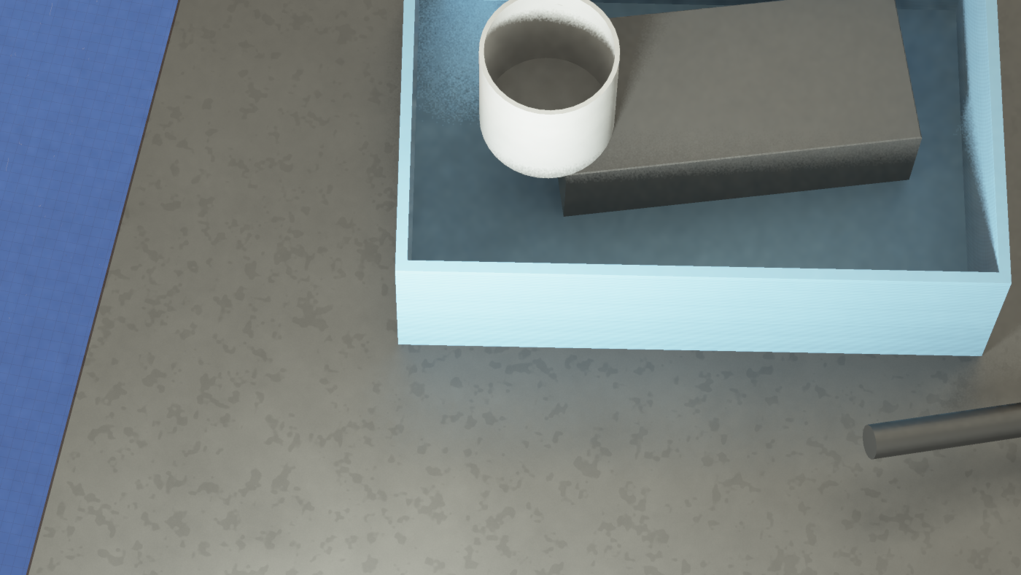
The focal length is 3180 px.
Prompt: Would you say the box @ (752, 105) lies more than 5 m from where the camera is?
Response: No.

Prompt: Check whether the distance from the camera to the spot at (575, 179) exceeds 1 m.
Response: Yes.

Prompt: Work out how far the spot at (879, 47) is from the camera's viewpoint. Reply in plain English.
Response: Somewhere near 2.08 m.

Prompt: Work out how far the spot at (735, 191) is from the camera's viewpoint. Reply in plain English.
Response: The spot at (735, 191) sits about 2.10 m away.

